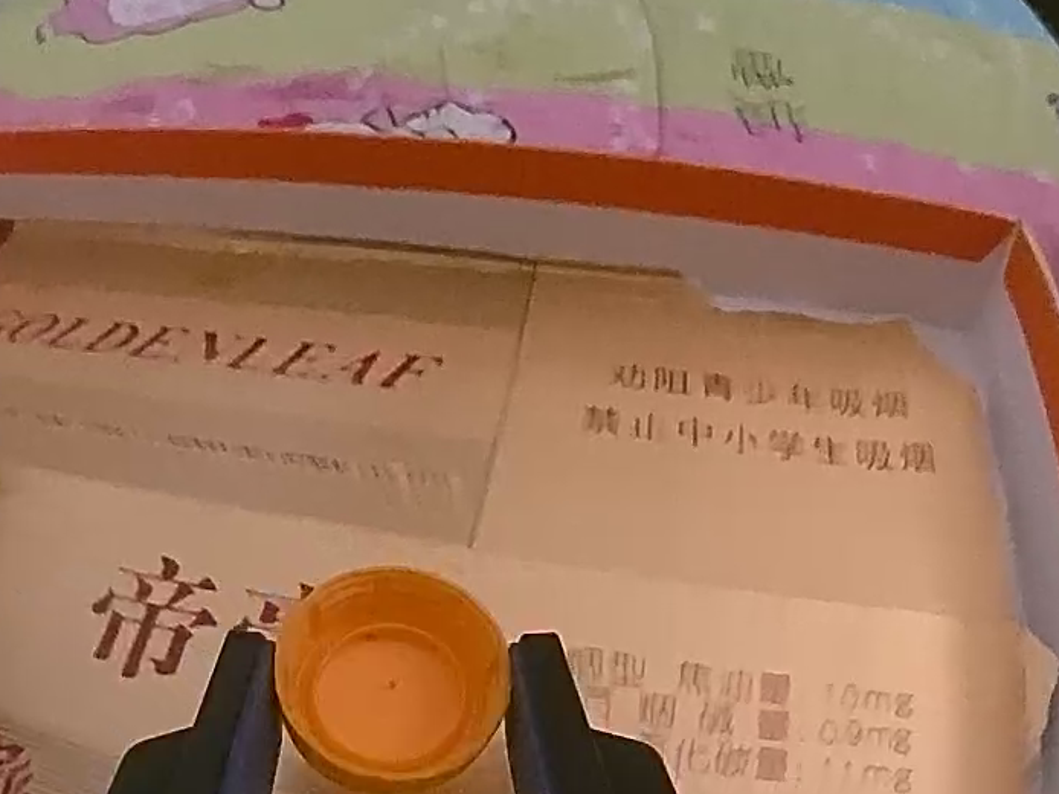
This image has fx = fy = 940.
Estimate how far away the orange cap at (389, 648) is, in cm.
12.2
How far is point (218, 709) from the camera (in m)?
0.10
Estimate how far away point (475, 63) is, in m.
0.30
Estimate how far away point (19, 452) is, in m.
0.19
